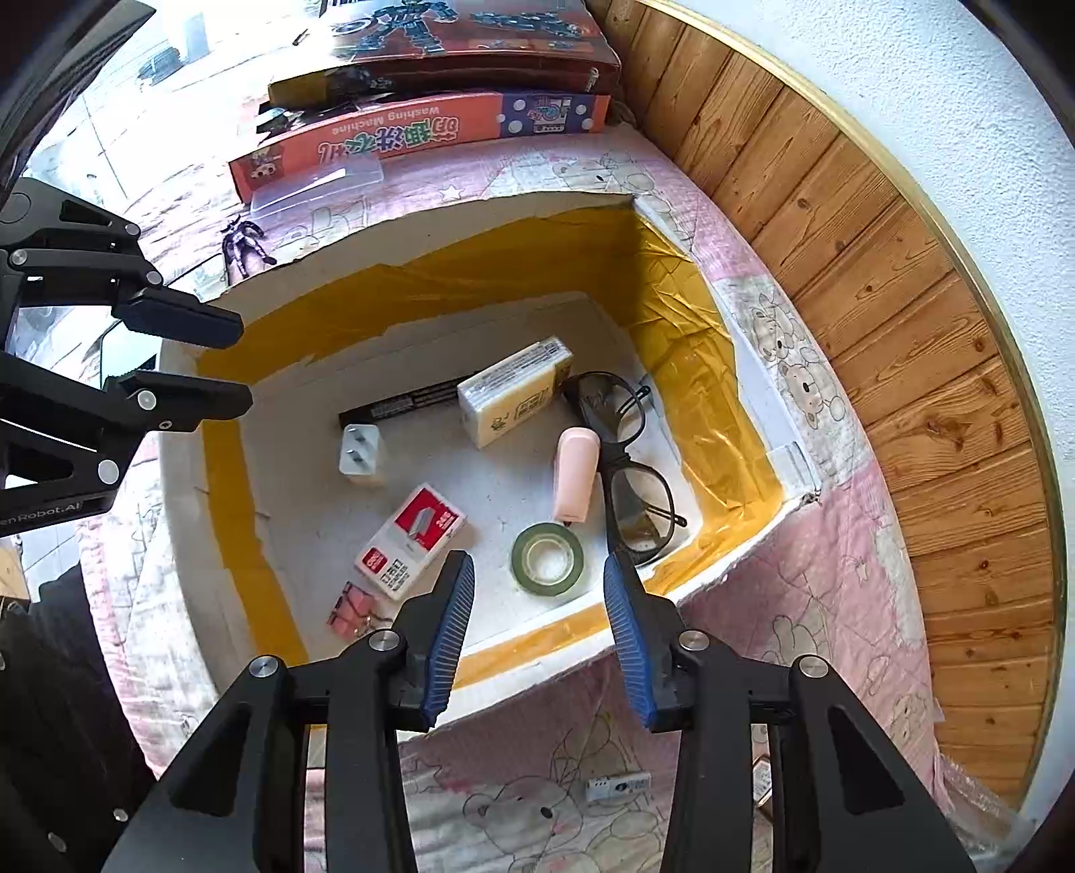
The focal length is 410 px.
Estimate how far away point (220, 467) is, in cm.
19.1
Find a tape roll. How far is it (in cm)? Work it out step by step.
Pixel: (546, 553)
Opposite edges: (547, 522), (547, 595)
Size in the image = 595 - 522 = 73 px
Actual size ~ 4.8 cm
Distance from the camera = focal length * actual size / size in the image = 410 * 4.8 / 73 = 27.0 cm
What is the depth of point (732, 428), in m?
0.24
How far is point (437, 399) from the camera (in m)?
0.28
